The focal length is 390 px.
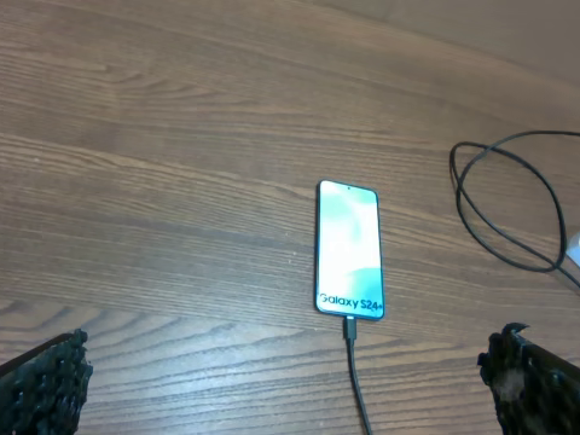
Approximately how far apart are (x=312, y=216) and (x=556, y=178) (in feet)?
1.424

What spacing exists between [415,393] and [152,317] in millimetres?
261

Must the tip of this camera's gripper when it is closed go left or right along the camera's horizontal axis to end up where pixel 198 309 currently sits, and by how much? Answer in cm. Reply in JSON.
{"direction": "left", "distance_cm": 7.9}

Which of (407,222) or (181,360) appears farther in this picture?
(407,222)

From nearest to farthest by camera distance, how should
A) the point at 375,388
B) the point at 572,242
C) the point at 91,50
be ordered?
1. the point at 375,388
2. the point at 91,50
3. the point at 572,242

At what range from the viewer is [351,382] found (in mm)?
371

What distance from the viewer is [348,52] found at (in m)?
0.604

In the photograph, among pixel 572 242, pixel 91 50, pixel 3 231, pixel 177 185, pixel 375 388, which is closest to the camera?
pixel 3 231

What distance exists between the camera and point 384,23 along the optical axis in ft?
2.205

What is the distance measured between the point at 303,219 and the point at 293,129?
0.412 feet

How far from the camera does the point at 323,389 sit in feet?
1.181

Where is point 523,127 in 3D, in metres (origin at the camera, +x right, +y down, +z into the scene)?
(0.385, -0.149, 0.659)

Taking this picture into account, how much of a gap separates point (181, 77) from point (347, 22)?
1.034ft

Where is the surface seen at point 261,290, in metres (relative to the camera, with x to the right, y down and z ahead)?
(-0.028, 0.071, 0.384)

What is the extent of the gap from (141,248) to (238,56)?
302 millimetres

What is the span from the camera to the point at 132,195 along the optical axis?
15.18 inches

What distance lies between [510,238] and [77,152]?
0.533m

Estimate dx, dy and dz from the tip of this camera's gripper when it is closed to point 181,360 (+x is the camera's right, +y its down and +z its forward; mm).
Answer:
(-88, 89, 237)

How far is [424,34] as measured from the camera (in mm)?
695

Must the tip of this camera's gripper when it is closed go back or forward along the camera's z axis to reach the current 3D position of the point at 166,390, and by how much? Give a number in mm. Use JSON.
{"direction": "forward", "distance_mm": 223}

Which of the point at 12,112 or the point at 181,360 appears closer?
the point at 181,360

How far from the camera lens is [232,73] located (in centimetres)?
50.7

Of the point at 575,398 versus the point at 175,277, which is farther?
the point at 175,277

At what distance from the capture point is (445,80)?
25.56 inches

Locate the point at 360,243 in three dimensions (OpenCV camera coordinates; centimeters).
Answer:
(7.7, 2.9, 43.8)

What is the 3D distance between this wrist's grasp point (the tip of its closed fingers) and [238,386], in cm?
27.0

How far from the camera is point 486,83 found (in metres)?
0.684
